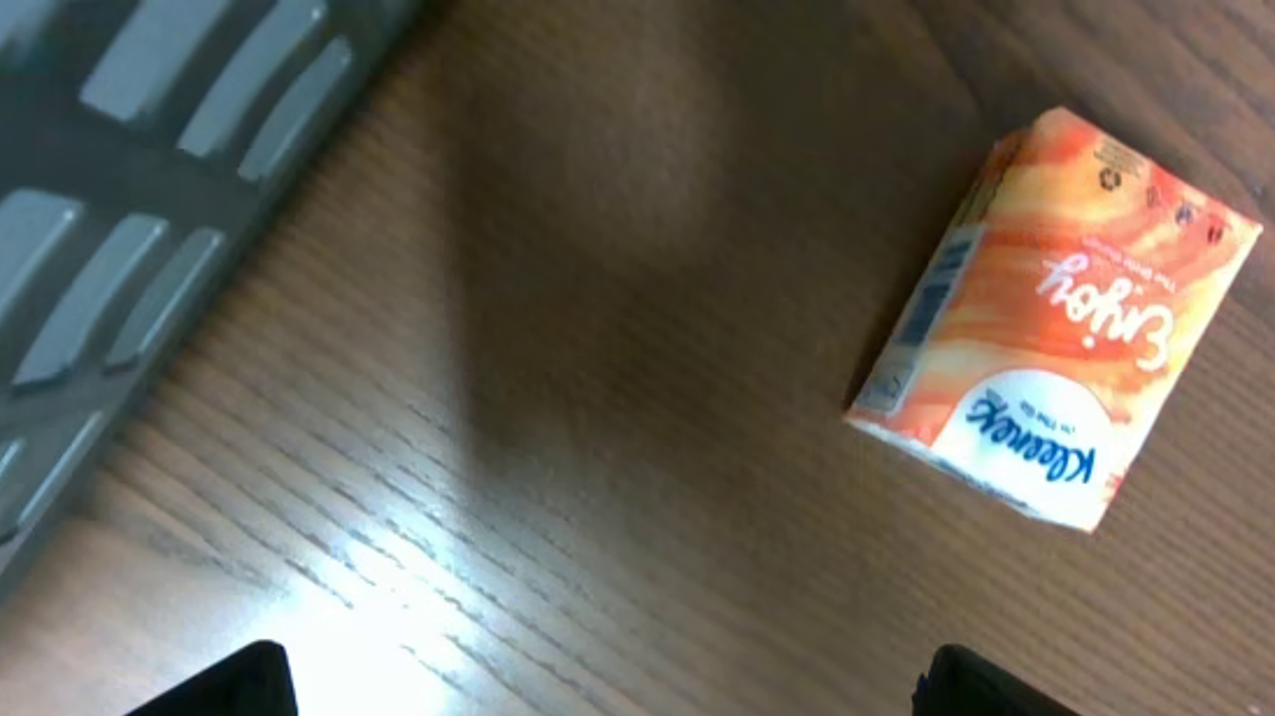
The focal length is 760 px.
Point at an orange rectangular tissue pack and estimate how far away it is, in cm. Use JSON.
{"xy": [1092, 254], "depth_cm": 15.3}
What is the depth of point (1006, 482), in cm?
15.8
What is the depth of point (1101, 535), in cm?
18.8
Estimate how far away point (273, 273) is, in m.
0.173
